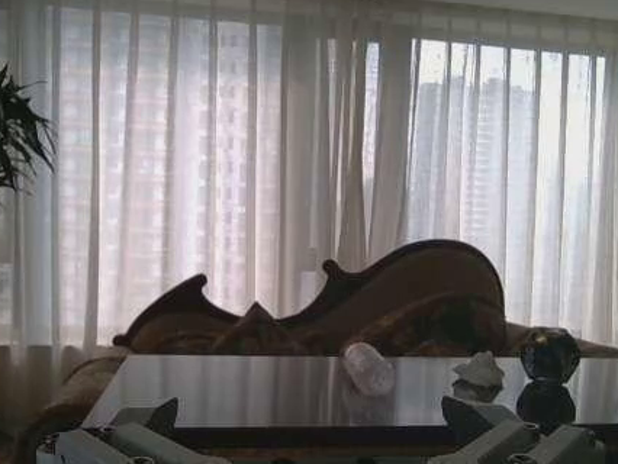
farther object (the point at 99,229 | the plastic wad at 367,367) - the point at 99,229
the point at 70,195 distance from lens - 2.75 m
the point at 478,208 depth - 3.18 m
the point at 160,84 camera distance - 2.84 m
